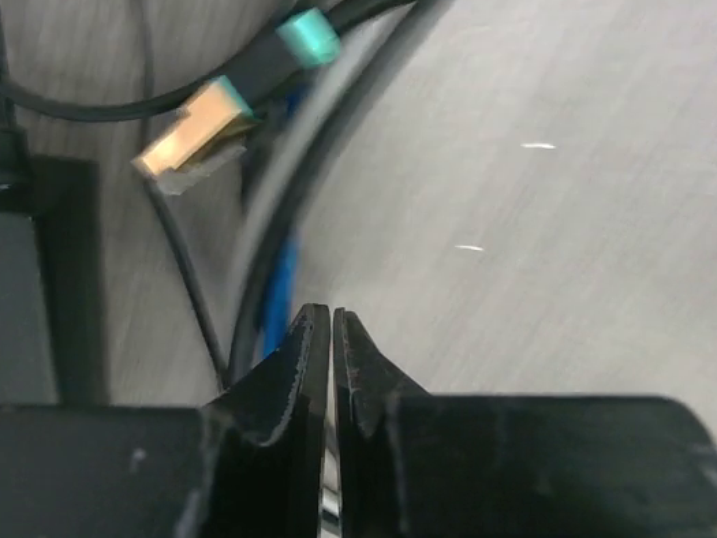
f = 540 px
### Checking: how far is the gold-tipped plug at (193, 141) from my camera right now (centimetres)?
around 11.0 cm

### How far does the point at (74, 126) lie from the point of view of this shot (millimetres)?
around 135 mm

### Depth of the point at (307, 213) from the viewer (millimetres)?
around 154 mm

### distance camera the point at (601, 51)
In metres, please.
around 0.142 m

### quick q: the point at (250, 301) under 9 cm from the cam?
no

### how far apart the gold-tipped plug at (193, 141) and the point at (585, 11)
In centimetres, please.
around 10.4 cm

